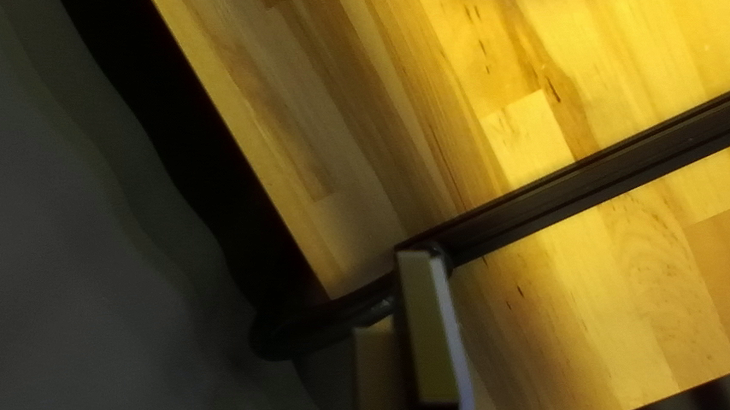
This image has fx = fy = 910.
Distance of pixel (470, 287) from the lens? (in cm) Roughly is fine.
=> Its depth is about 51 centimeters.
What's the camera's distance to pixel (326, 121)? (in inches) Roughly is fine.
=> Maybe 19 inches.
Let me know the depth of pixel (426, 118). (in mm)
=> Pixel (426, 118) sits about 482 millimeters away.
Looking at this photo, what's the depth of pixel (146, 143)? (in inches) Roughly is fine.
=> About 24 inches.
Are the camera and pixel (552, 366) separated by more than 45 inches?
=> no
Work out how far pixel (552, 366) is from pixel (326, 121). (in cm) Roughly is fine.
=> It's about 19 centimeters.
